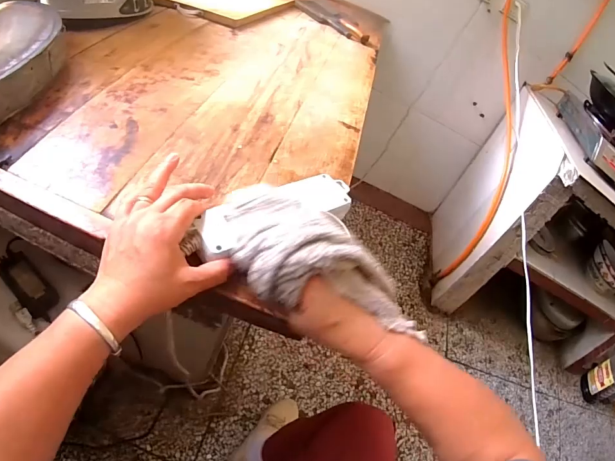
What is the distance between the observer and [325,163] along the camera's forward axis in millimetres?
529

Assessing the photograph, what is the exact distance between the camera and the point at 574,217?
1281 mm

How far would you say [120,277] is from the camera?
297 millimetres

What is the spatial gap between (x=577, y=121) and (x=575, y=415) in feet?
3.892

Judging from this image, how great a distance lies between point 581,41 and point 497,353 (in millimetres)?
1208

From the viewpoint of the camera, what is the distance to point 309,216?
1.262ft

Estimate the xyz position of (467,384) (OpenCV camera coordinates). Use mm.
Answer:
(150, 138, 322)

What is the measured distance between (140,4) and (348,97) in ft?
1.517

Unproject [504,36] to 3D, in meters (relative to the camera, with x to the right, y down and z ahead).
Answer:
(0.698, -0.667, 1.132)

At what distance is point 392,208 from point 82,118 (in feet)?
4.490

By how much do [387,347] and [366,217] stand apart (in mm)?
1235

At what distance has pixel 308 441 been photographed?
0.574 m

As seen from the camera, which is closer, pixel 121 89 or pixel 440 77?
pixel 121 89

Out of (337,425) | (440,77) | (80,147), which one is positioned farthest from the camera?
(440,77)

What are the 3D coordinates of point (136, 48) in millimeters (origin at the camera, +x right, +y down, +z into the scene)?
(-294, -326, 600)

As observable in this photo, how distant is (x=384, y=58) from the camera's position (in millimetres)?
1306

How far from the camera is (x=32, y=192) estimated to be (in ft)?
1.130

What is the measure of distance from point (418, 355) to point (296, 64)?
0.591 m

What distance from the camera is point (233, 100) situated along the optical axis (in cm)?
57.0

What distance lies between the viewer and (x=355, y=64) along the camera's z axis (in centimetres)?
81.2

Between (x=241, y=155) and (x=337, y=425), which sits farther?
(x=337, y=425)

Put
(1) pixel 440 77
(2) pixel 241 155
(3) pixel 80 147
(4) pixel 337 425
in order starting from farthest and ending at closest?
(1) pixel 440 77
(4) pixel 337 425
(2) pixel 241 155
(3) pixel 80 147
